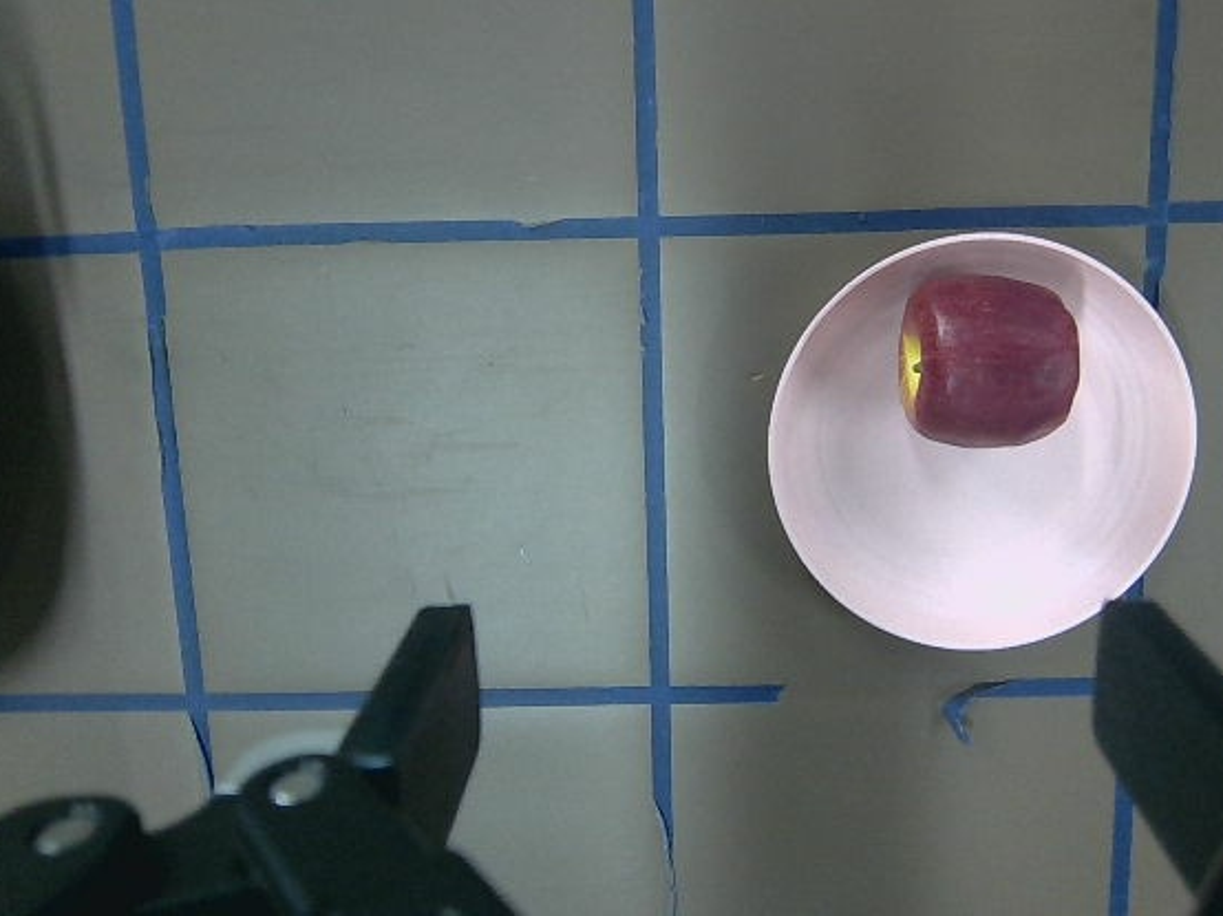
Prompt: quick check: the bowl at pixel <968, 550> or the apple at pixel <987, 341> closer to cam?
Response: The apple

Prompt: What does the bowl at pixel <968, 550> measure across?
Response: 19.5 cm

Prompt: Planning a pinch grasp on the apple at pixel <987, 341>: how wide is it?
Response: 7.5 cm

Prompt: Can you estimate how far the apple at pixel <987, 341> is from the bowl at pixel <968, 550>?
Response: 13.2 cm

